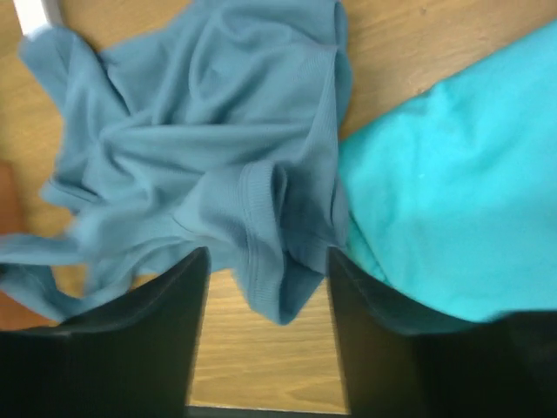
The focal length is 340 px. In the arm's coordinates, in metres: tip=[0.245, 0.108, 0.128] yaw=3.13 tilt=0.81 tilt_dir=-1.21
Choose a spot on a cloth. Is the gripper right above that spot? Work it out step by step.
Cloth: pixel (200, 143)
Going straight down, the gripper lands at: (309, 230)
Offset right in the image ≈ -0.081 m
Offset up in the image ≈ 0.056 m
Image right, in the arm's axes = (cos(yaw), sin(yaw)) = (cos(3.13), sin(3.13)) = (-1.000, 0.012)
Image up, in the arm's axes = (-sin(yaw), cos(yaw)) = (-0.012, -1.000)
Move = offset right × image right + offset up × image up = -0.081 × (-1.000, 0.012) + 0.056 × (-0.012, -1.000) = (0.080, -0.057) m
New position = tip + move = (0.245, 0.108) + (0.080, -0.057) = (0.325, 0.051) m
Length of the move = √(0.080² + (-0.057)²) = 0.098 m
Lined up (within 0.02 m)? 0.098 ≥ 0.02, so no
